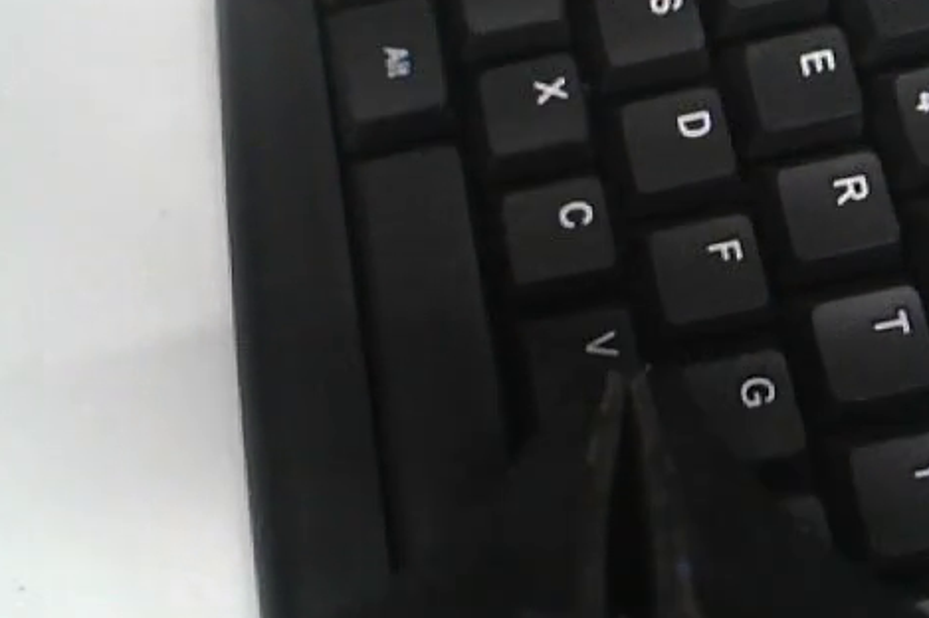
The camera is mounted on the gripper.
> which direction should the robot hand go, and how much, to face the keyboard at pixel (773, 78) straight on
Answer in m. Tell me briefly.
Just 0.021 m to the right and 0.044 m up.
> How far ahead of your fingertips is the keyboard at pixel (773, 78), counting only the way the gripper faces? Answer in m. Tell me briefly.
Looks like 0.035 m.
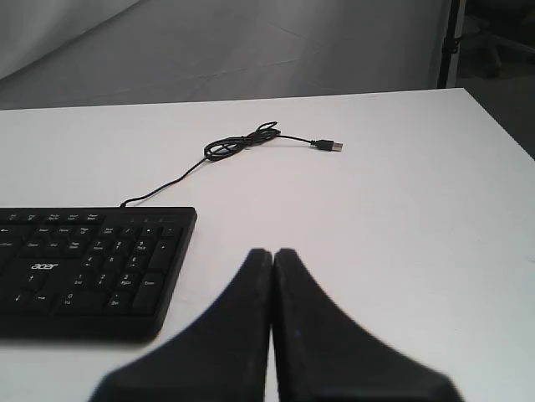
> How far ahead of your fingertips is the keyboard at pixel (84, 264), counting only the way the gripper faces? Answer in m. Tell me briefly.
Looks like 0.183 m.
